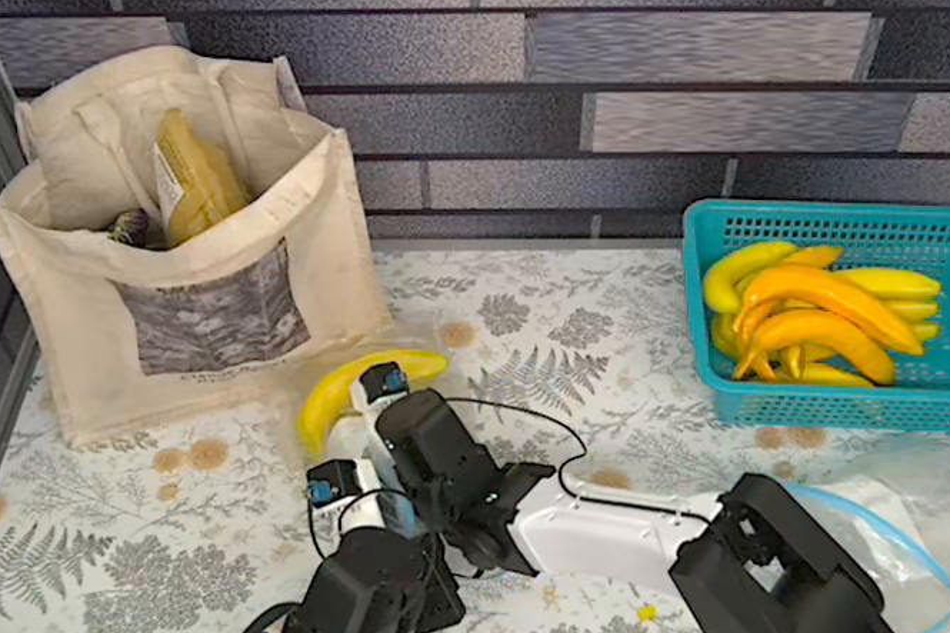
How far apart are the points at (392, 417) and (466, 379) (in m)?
0.275
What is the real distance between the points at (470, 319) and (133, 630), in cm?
47.5
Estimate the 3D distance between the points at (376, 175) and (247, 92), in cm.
21.2
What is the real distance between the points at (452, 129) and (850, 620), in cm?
71.1
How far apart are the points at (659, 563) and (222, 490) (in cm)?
53.4
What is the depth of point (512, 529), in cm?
76.3
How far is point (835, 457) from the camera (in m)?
1.056
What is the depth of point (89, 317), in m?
0.931
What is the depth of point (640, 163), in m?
1.192
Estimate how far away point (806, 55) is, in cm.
108.8
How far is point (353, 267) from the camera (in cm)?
102.0
